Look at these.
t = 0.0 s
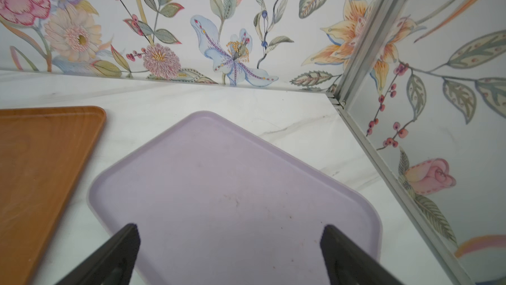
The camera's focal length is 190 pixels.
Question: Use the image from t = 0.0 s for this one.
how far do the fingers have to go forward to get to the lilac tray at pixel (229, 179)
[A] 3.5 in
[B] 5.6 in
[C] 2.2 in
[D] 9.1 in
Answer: [B]

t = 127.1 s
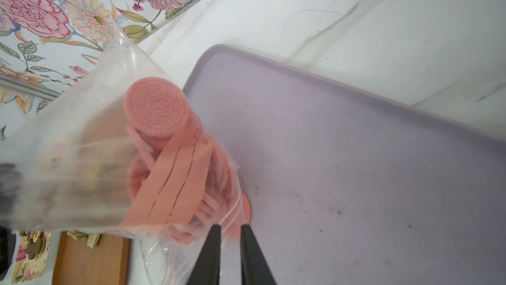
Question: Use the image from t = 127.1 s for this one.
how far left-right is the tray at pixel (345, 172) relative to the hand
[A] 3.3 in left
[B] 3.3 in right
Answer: [B]

